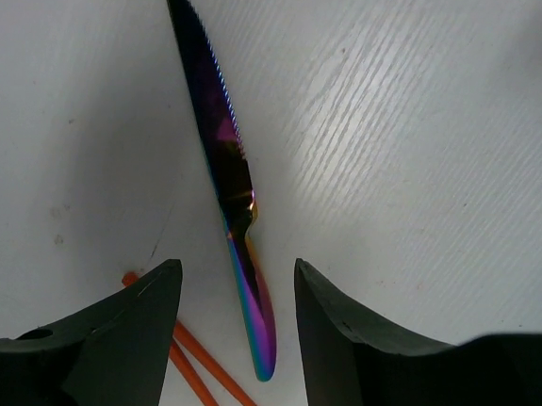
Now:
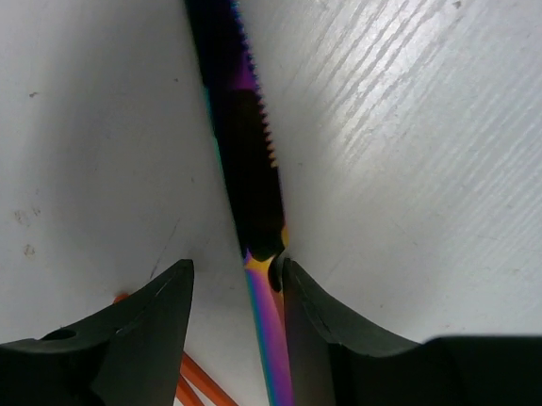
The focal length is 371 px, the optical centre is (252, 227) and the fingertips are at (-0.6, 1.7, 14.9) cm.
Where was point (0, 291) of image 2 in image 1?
[32, 277]
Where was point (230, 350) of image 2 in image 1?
[217, 314]
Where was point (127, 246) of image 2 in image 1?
[134, 231]
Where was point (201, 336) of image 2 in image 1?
[192, 303]
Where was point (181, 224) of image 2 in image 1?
[176, 211]
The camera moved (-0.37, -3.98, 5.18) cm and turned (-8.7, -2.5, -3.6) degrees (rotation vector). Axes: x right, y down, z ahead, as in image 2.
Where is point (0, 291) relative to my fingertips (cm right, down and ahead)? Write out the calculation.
Match in image 1: (32, 277)
Lens distortion: small
With the camera's turn undone = (32, 277) rotated by (8.7, 2.5, 3.6) degrees = (54, 207)
Parallax in y = 207 − 291 = -84 px
Pixels from centre = 207 − 227 = -20 px
Depth = (focal length × move down − pixels from centre × move ahead) / parallax = (371 × (-3.98) − (-20) × 5.18) / (-84) = (-1476.58 − (-103.6)) / (-84) = -1372.98 / (-84) = 16.3 cm
Right of the camera ≈ -11.2 cm
Down from the camera ≈ 2.9 cm
Offset = (right, down, depth) − fingertips = (-11.2, 2.9, 16.3) − (-0.6, 1.7, 14.9) = (-10.6, 1.2, 1.4) cm
Between the fingers? no
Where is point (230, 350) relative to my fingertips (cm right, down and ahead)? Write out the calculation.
Match in image 1: (217, 314)
Lens distortion: small
With the camera's turn undone = (217, 314) rotated by (8.7, 2.5, 3.6) degrees = (230, 254)
Parallax in y = 254 − 350 = -96 px
Pixels from centre = 254 − 227 = 27 px
Depth = (focal length × move down − pixels from centre × move ahead) / parallax = (371 × (-3.98) − 27 × 5.18) / (-96) = (-1476.58 − 139.86) / (-96) = -1616.44 / (-96) = 16.8 cm
Right of the camera = (x − centre x) × depth / focal length = (230 − 252) × 16.8 / 371 = -1.0 cm
Down from the camera = (y − centre y) × depth / focal length = (350 − 227) × 16.8 / 371 = 5.6 cm
Offset = (right, down, depth) − fingertips = (-1.0, 5.6, 16.8) − (-0.6, 1.7, 14.9) = (-0.4, 3.9, 1.9) cm
Between the fingers? no
